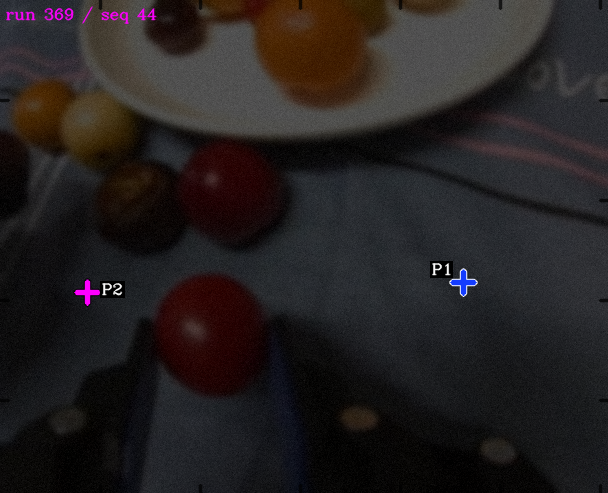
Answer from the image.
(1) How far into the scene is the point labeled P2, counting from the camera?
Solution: 185 millimeters
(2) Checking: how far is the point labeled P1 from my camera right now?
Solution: 156 millimeters
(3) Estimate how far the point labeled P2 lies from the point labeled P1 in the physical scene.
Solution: 152 millimeters
